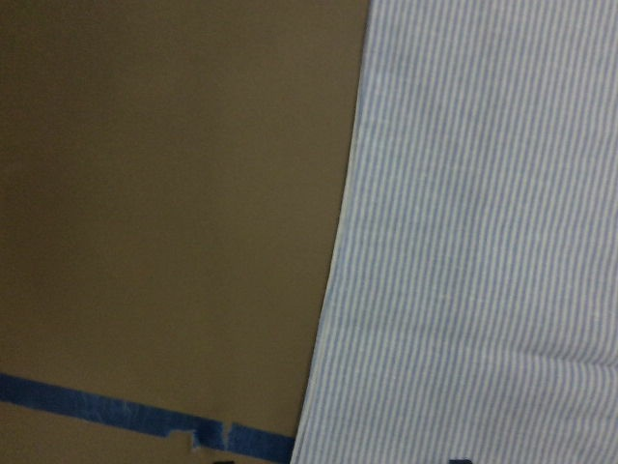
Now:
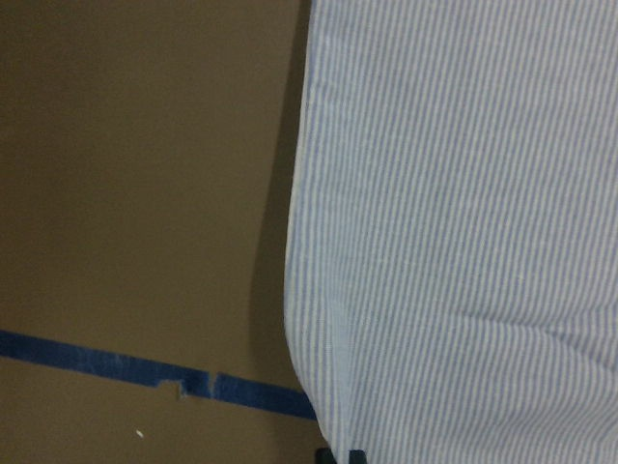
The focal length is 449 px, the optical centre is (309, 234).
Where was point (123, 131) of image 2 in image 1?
[137, 156]
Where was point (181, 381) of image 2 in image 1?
[192, 431]
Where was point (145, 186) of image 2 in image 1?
[161, 216]
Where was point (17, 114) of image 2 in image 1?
[21, 135]
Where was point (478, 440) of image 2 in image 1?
out of view
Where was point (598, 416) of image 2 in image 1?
out of view
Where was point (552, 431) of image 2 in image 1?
out of view
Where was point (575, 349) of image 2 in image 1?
out of view
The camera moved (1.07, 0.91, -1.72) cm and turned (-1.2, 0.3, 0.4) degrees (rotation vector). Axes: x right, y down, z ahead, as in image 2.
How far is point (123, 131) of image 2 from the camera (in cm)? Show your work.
Same point in image 1: (137, 156)
Lens distortion: small
With the camera's turn undone = (137, 156) rotated by (1.2, -0.3, -0.4) degrees = (133, 147)
Shift in y = 147 - 131 = 16 px
Pixels from centre = 147 - 234 = -87 px
Depth = (focal length × move down - pixels from centre × move ahead) / shift = (449 × 0.91 - (-87) × (-1.72)) / 16 = (408.59 - 149.64) / 16 = 258.95 / 16 = 16.2 cm
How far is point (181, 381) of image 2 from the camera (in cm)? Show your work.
Same point in image 1: (192, 431)
Lens distortion: small
With the camera's turn undone = (192, 431) rotated by (1.2, -0.3, -0.4) degrees = (192, 421)
Shift in y = 421 - 381 = 40 px
Pixels from centre = 421 - 234 = 187 px
Depth = (focal length × move down - pixels from centre × move ahead) / shift = (449 × 0.91 - 187 × (-1.72)) / 40 = (408.59 - (-321.64)) / 40 = 730.23 / 40 = 18.3 cm
